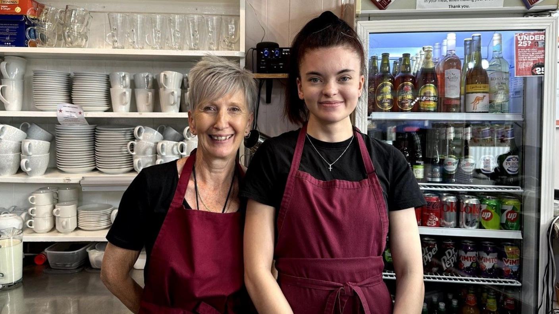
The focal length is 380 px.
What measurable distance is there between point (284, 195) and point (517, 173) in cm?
148

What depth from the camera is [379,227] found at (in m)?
1.09

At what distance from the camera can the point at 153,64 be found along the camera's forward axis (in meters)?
2.30

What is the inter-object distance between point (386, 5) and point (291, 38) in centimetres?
82

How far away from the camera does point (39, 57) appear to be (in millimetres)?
2236

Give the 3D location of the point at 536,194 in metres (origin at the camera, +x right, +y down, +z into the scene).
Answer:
(1.18, 0.17, 1.76)

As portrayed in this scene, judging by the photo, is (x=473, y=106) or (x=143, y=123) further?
(x=143, y=123)

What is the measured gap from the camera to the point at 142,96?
81.9 inches

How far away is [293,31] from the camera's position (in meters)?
2.45

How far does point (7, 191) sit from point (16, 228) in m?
0.43

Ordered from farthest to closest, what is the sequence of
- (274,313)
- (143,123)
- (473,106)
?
1. (143,123)
2. (473,106)
3. (274,313)

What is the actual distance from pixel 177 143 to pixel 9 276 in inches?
40.9

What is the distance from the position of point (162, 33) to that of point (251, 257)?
4.98 feet

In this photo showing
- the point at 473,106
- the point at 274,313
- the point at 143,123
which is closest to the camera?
the point at 274,313

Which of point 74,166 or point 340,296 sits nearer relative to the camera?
point 340,296

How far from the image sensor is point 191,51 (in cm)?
202

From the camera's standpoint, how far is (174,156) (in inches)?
80.8

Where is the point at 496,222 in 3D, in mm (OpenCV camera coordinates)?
(1118, 338, 1977)

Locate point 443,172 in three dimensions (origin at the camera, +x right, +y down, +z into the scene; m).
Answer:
(0.87, 0.08, 2.04)

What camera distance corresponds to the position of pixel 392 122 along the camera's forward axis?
2074mm

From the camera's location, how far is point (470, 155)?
203 centimetres

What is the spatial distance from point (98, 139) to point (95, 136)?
0.21 feet

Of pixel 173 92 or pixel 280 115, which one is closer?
pixel 173 92
